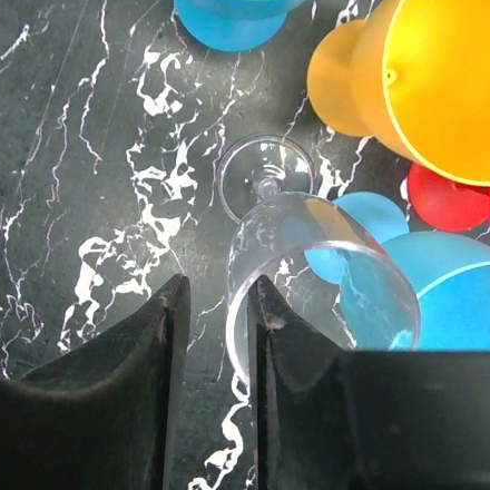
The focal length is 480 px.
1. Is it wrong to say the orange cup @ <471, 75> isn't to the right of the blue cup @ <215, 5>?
yes
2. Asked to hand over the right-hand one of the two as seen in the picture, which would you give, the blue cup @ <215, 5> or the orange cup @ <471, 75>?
the orange cup
